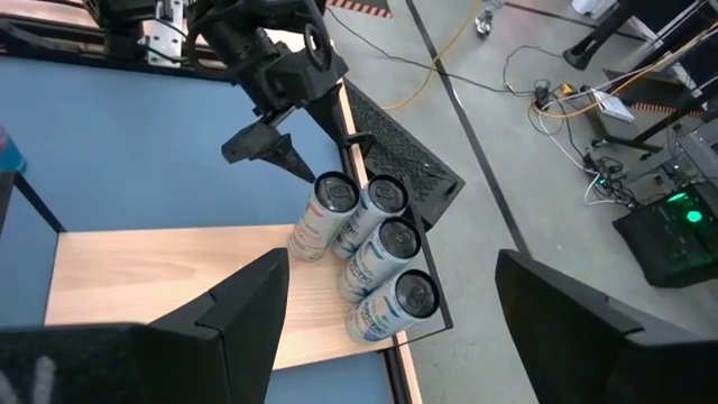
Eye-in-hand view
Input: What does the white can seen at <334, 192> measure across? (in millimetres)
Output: about 47 millimetres
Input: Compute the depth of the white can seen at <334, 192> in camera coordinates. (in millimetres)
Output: about 421 millimetres
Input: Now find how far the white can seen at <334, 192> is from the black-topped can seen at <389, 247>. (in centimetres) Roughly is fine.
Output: about 9 centimetres
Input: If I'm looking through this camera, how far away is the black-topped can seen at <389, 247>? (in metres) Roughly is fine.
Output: about 0.41 metres
